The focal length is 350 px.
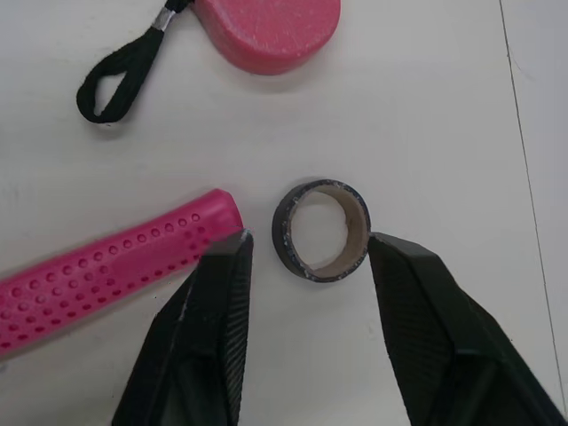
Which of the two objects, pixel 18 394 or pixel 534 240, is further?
pixel 534 240

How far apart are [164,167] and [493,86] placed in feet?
0.584

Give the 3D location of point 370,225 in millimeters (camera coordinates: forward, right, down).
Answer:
(150, 37, 4)

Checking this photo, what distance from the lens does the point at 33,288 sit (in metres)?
0.103

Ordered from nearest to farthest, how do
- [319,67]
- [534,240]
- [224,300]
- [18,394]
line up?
[224,300] → [18,394] → [319,67] → [534,240]

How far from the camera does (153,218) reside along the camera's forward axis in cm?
12.6

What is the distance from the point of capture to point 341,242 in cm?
15.1

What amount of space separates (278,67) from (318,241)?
0.237ft

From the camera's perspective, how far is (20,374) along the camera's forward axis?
11.0 cm

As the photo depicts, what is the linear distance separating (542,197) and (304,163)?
15.5cm

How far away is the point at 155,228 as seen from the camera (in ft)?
0.384

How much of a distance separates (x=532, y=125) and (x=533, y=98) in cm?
1.6

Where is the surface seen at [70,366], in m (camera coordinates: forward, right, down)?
(0.115, -0.072, 0.050)

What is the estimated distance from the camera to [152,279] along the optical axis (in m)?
0.118

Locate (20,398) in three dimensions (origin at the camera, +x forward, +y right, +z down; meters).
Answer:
(0.110, -0.084, 0.058)

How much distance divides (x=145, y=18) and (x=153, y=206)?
2.68 inches

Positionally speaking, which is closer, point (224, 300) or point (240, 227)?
point (224, 300)

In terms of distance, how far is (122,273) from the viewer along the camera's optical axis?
0.372ft

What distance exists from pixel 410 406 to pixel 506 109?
18.1 cm

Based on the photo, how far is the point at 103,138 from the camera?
0.391 ft

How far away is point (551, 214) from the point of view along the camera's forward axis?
0.675 feet

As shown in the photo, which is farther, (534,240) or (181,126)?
(534,240)

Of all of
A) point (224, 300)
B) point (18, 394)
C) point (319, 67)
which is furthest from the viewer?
point (319, 67)
